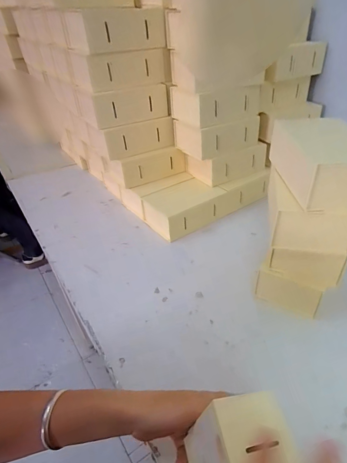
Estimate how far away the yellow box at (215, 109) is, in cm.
65.0
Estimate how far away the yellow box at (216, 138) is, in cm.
67.0
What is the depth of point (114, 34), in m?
0.572
